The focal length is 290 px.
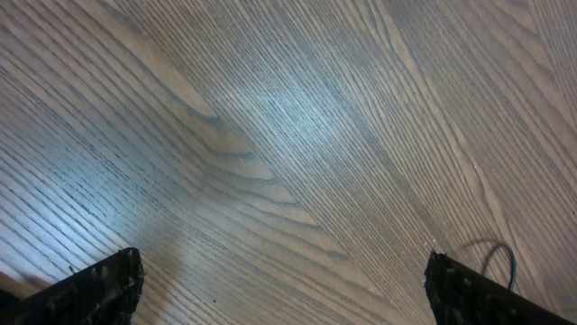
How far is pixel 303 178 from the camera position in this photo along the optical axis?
0.255 metres

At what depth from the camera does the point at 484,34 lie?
0.878 ft

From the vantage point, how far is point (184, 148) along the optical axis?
0.225 m

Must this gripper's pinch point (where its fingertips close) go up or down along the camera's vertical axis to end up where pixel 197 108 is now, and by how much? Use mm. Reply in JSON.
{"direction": "up", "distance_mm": 75}

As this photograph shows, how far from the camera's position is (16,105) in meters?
0.192

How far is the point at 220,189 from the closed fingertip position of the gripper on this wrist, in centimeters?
15.5

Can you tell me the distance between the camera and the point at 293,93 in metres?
0.236

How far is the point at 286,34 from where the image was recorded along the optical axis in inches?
8.84

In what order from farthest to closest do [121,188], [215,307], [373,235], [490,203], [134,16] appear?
[490,203]
[373,235]
[215,307]
[121,188]
[134,16]

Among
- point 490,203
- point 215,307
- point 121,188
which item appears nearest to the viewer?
point 121,188

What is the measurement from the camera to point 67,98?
198 mm

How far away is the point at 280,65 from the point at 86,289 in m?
0.197

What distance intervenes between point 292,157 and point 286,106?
0.043m

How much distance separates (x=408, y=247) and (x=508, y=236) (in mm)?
134

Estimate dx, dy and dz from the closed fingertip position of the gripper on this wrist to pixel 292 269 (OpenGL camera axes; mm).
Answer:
(4, -65, -179)

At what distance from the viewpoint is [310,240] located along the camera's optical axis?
27.1 centimetres

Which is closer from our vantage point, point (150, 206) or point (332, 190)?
point (150, 206)

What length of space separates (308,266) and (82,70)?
0.787ft

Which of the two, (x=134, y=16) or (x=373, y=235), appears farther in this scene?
(x=373, y=235)

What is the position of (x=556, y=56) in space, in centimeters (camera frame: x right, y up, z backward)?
(27.1, 10.9, -29.4)

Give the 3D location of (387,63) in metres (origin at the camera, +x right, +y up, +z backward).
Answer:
(0.084, 0.086, -0.251)

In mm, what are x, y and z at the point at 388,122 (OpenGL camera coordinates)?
(89, 37, -263)

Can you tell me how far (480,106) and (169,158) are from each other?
0.290m

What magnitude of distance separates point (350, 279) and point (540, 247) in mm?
253

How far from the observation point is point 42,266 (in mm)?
219

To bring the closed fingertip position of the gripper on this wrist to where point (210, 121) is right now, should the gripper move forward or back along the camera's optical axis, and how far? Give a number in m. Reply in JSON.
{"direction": "forward", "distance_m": 0.130}

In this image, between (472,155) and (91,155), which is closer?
(91,155)
